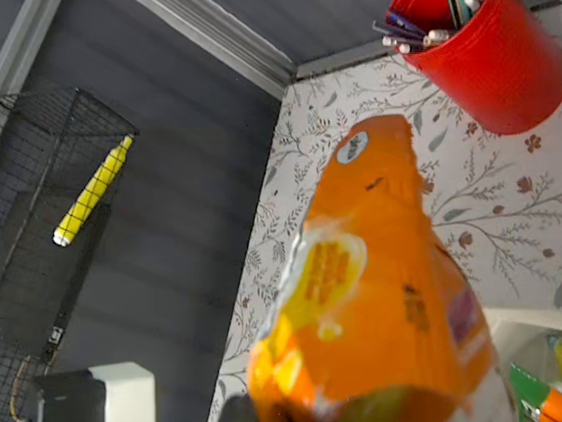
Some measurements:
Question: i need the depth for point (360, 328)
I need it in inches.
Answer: Approximately 3.2 inches.

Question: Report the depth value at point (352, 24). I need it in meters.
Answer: It's about 0.756 meters away.

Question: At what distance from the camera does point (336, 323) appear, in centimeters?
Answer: Depth: 8.3 centimeters.

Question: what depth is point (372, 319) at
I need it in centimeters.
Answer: The depth is 8.2 centimeters.

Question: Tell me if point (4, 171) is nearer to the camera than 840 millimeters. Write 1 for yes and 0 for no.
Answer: 1

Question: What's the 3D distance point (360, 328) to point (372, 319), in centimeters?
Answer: Estimated: 0.2 centimeters.

